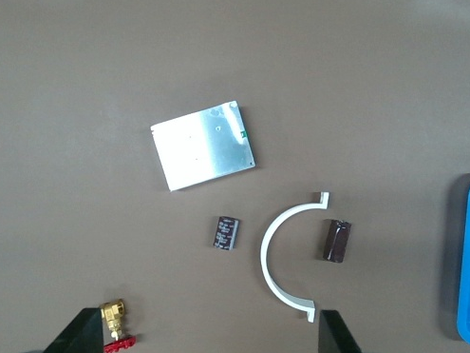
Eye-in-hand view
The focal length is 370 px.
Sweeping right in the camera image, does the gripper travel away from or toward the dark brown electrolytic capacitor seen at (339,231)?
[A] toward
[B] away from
A
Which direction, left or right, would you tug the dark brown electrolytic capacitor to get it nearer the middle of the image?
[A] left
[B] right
A
